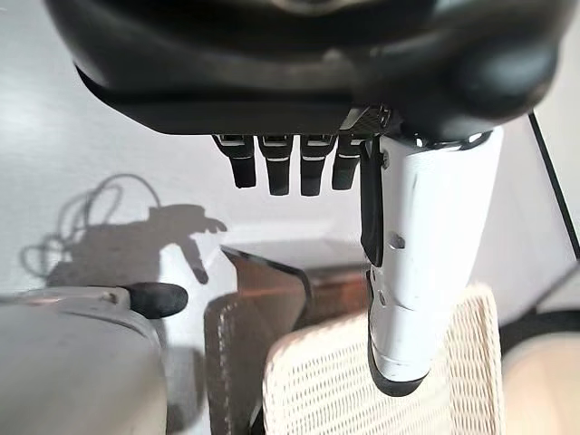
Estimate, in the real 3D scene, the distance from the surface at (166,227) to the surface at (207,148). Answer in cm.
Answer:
Roughly 19.7 cm.
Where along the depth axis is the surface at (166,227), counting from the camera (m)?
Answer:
About 0.604 m.
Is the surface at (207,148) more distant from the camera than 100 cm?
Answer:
no
